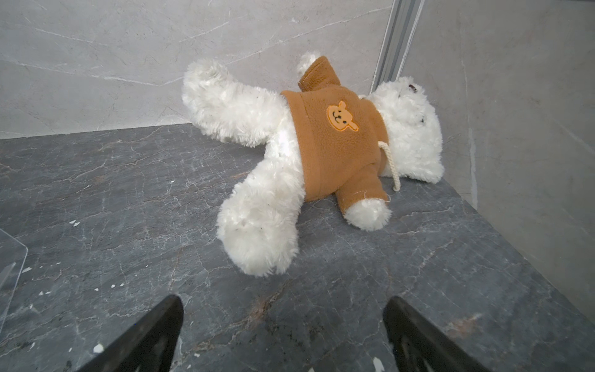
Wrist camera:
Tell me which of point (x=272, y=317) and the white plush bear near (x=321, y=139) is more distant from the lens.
The white plush bear near (x=321, y=139) lies farther out.

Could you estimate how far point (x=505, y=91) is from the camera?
That's 10.4 inches.

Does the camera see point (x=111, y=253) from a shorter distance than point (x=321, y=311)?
No

